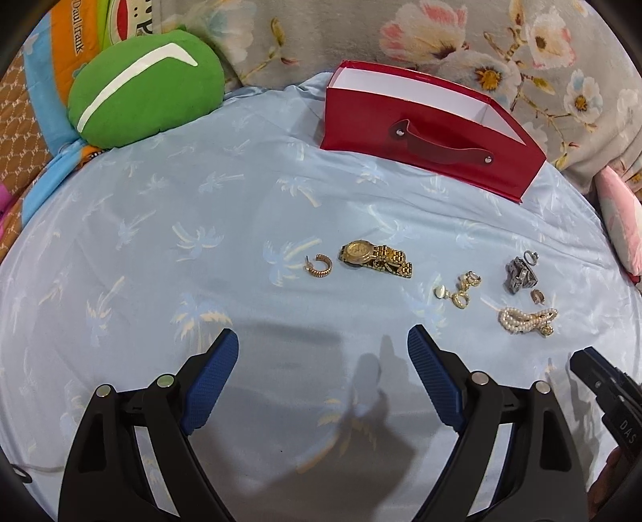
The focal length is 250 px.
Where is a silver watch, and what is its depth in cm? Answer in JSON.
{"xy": [521, 275], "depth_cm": 16.7}
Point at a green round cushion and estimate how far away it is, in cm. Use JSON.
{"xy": [147, 88], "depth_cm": 28.6}
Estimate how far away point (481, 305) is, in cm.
16.4
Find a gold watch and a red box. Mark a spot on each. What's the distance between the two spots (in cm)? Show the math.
Gold watch: pixel (375, 258), depth ≈ 17.3 cm
Red box: pixel (433, 133), depth ≈ 25.2 cm
Gap in the image plane ≈ 18.5 cm
Depth gap = 25.2 − 17.3 = 7.9 cm
Straight-line distance = √(gap in the image plane² + depth gap²) = √(18.5² + 7.9²) = 20.1 cm
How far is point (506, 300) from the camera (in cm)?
17.0
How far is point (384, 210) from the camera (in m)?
0.22
